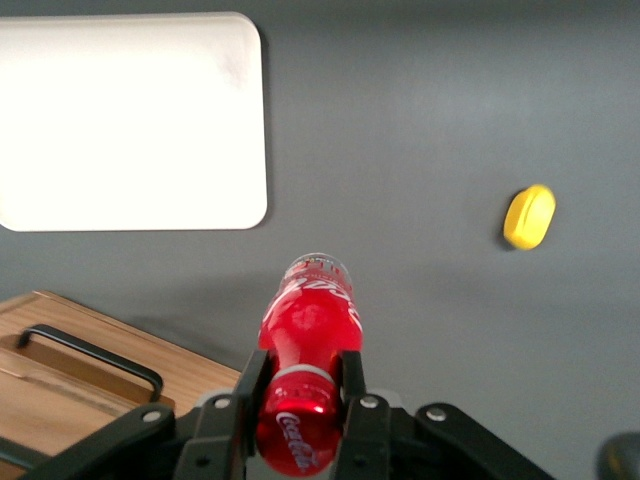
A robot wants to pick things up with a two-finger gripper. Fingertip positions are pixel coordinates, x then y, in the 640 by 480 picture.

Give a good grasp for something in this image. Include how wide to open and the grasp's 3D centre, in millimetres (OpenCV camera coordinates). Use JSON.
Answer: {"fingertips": [[515, 248], [533, 182]], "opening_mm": 90, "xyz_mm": [264, -32, 508]}

